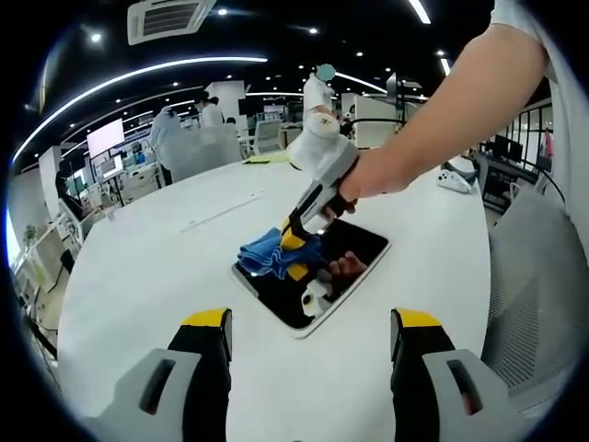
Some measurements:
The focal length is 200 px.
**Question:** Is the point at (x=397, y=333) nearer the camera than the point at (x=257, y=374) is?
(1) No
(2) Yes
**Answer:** 2

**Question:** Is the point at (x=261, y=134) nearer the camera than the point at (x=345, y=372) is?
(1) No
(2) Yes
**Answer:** 1

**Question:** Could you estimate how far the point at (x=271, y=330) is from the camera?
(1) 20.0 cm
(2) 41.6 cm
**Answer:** 1

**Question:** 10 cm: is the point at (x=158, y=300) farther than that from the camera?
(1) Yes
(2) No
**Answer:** 1

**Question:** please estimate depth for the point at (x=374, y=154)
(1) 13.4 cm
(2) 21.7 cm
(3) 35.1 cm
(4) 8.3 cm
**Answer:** 2

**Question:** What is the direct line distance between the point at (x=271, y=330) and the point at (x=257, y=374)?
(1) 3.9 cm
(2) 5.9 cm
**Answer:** 2

